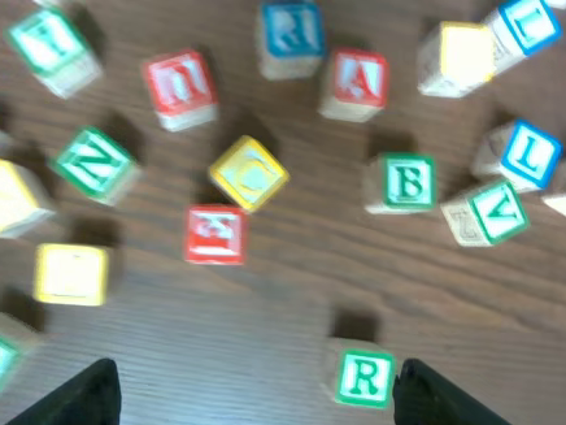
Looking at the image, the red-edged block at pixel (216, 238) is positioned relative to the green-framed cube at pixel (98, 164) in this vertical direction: down.
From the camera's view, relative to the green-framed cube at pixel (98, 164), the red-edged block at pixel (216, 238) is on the right.
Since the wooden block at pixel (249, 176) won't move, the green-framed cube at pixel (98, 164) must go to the right in the image to meet it.
